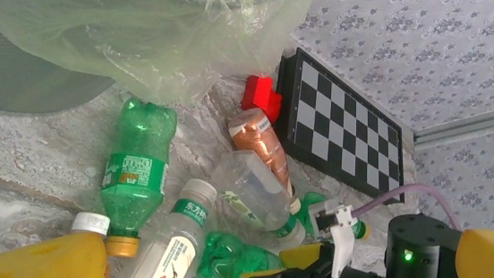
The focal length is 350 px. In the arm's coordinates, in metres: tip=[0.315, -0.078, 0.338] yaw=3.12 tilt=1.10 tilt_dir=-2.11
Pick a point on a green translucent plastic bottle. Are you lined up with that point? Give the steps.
Green translucent plastic bottle: at (132, 187)
Going straight down, the gripper lands at: (21, 270)
Gap right in the image ≈ 0.061 m
Gap up in the image ≈ 0.074 m
Image right, in the arm's axes = (cos(yaw), sin(yaw)) = (cos(3.12), sin(3.12)) = (-1.000, 0.022)
Image up, in the arm's axes = (-sin(yaw), cos(yaw)) = (-0.022, -1.000)
Move = gap right × image right + gap up × image up = 0.061 × (-1.000, 0.022) + 0.074 × (-0.022, -1.000) = (-0.063, -0.073) m
New position = tip + move = (0.315, -0.078) + (-0.063, -0.073) = (0.252, -0.151) m
Distance to move = √((-0.063)² + (-0.073)²) = 0.096 m
Lined up (within 0.02 m)? 0.096 ≥ 0.02, so no
